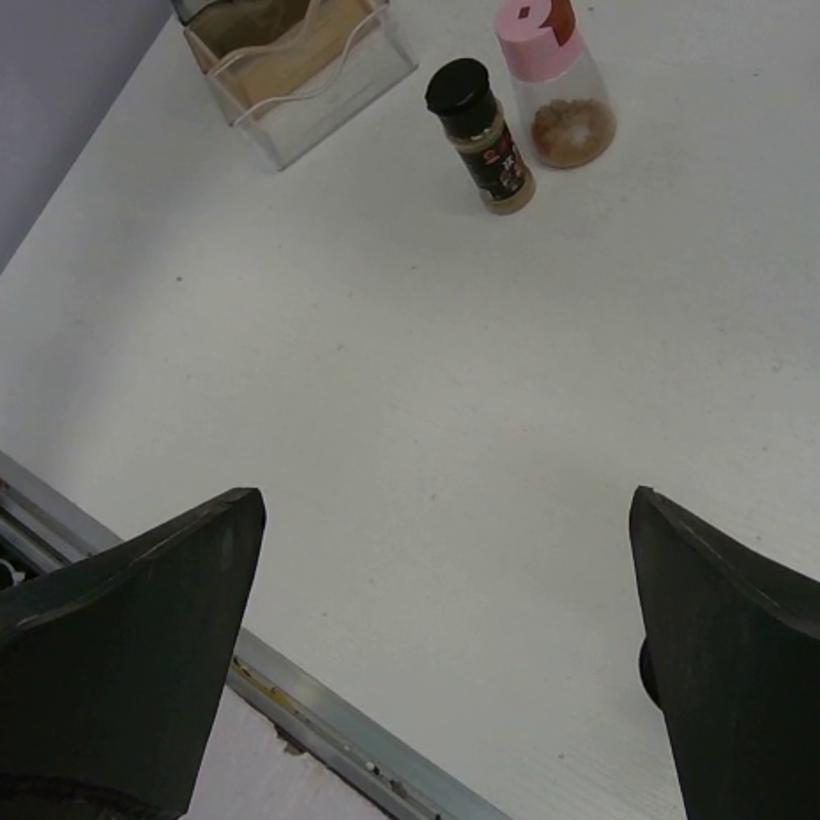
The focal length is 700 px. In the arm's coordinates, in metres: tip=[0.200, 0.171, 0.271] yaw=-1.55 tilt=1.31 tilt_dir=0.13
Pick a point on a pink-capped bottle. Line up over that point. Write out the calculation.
Pink-capped bottle: pixel (562, 94)
Spot straight below the gripper: (640, 636)
Gap right in the image ≈ -0.010 m
Gap up in the image ≈ 0.327 m
Image right, in the arm's axes = (cos(yaw), sin(yaw)) = (cos(-1.55), sin(-1.55)) = (0.021, -1.000)
Image up, in the arm's axes = (-sin(yaw), cos(yaw)) = (1.000, 0.021)
Move = gap right × image right + gap up × image up = -0.010 × (0.021, -1.000) + 0.327 × (1.000, 0.021) = (0.327, 0.017) m
Goal = tip + move = (0.200, 0.171) + (0.327, 0.017) = (0.527, 0.188) m
Distance to move = √(0.327² + 0.017²) = 0.327 m
Lined up to begin with (within 0.02 m)? 0.327 ≥ 0.02, so no
